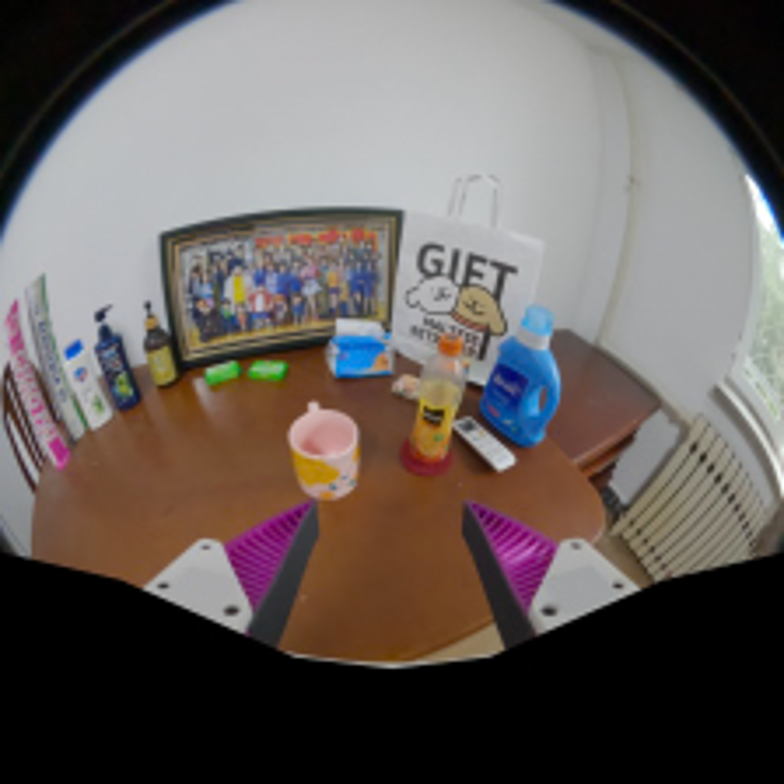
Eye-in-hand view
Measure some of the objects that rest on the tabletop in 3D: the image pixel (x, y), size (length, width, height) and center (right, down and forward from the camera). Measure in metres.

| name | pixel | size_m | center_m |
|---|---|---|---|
| pink mug | [323, 442] | [0.104, 0.099, 0.099] | [-0.095, 0.094, 0.427] |

